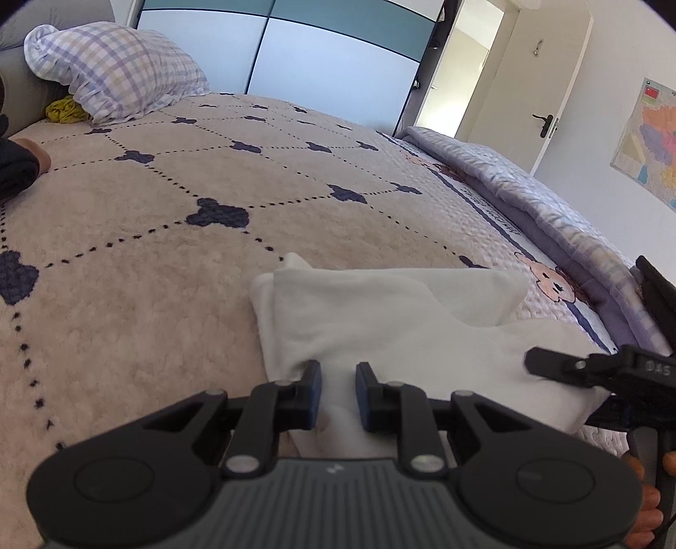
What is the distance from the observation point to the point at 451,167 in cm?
95.2

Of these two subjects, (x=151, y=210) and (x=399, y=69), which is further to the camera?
(x=399, y=69)

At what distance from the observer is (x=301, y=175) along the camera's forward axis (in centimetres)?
45.3

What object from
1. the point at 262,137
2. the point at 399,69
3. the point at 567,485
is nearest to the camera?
the point at 567,485

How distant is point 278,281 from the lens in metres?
0.180

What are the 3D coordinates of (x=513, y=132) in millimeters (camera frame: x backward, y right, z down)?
(-1791, 1297, -1192)

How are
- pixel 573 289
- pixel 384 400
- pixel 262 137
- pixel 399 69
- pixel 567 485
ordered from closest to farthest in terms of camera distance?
pixel 567 485, pixel 384 400, pixel 573 289, pixel 262 137, pixel 399 69

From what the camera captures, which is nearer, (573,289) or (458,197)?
(573,289)

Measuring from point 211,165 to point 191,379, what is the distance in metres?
0.338

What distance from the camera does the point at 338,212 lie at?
0.366m

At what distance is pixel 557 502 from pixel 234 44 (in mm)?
1832

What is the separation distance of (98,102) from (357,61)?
1.394 metres

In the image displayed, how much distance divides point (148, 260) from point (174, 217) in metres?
0.071

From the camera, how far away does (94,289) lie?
0.164 meters

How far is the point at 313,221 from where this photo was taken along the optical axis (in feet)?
1.065

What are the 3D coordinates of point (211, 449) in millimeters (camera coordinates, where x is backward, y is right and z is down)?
(-72, -33, 40)

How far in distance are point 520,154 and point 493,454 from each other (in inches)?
92.91

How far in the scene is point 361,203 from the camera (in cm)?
41.7

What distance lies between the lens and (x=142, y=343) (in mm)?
149

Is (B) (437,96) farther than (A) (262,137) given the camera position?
Yes

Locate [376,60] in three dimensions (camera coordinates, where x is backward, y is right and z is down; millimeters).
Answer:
(-1346, 226, -1283)

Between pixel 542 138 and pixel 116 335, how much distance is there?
2340 millimetres

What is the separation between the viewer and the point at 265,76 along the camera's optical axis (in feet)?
4.343
